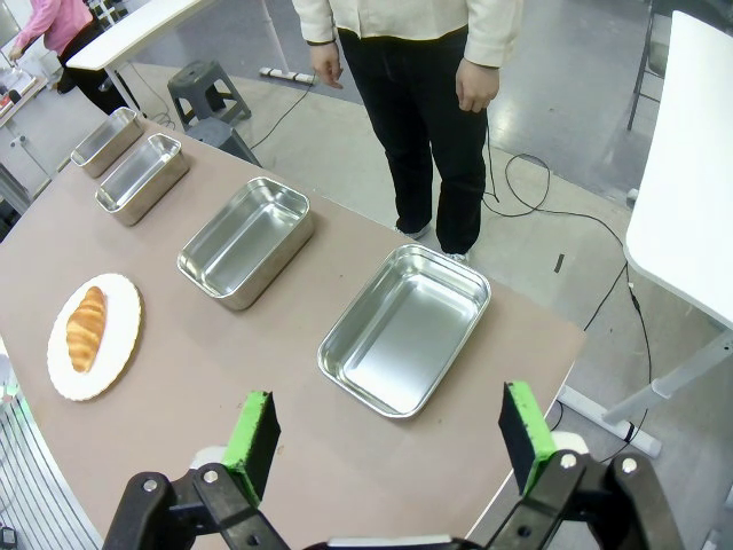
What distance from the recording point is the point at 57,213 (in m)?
0.772

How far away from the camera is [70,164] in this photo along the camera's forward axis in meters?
0.876

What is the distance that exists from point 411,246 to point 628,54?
2815mm

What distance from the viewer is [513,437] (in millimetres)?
117

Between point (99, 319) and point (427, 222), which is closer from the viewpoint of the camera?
point (99, 319)

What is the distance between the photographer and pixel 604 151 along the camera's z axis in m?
1.709

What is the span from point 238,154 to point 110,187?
37.23 inches

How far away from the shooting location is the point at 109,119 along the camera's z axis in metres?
0.823

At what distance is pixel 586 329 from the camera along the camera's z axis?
1.326m

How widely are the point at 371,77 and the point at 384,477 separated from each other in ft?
2.799

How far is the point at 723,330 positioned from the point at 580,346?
1.370 metres

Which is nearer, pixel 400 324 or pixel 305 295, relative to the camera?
pixel 400 324

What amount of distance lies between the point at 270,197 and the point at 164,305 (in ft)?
0.756

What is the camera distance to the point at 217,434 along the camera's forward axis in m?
0.460

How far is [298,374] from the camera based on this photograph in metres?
0.485

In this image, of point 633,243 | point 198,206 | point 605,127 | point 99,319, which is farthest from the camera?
point 605,127

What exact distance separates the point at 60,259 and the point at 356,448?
2.335 ft

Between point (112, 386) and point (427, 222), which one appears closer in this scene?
point (112, 386)

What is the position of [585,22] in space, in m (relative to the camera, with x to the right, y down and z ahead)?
(1.665, -1.988, 2.389)

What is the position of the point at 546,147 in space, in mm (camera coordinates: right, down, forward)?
(859, -651, 1780)

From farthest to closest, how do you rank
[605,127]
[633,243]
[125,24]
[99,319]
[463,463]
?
[605,127]
[125,24]
[99,319]
[633,243]
[463,463]

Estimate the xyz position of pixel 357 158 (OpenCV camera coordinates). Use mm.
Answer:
(-46, -606, 1953)

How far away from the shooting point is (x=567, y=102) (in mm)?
1924
